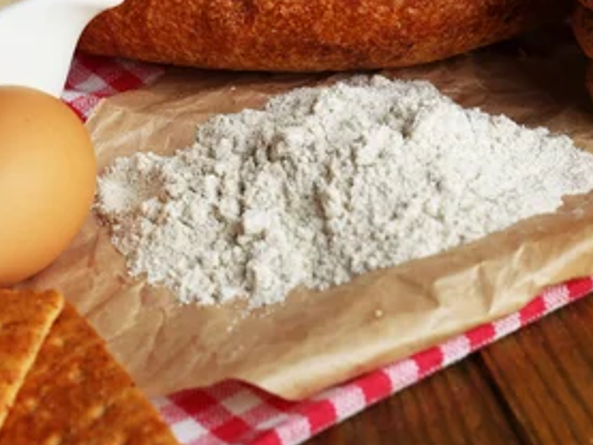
**Question:** What distance separates pixel (377,386) from the camera?
Options: 0.503 m | 0.956 m
**Answer:** 0.503 m

**Question:** What distance separates the pile of flour seen at (332,189) from the camera?
Options: 0.539 m | 1.096 m
**Answer:** 0.539 m

**Question:** What distance separates pixel (116,118) from the camera?
Options: 0.127 m | 0.058 m | 0.607 m | 0.277 m
**Answer:** 0.607 m

**Question:** What distance separates the parchment paper seen at (405,292) from the camera?
Options: 0.259 m | 0.516 m | 1.030 m
**Answer:** 0.516 m

**Question:** What distance separates pixel (365,41) from the camera?
Options: 0.293 m | 0.602 m | 0.420 m
**Answer:** 0.602 m

**Question:** What distance separates pixel (242,67) from the camera?
Options: 1.201 m | 0.317 m | 0.617 m | 2.335 m
**Answer:** 0.617 m

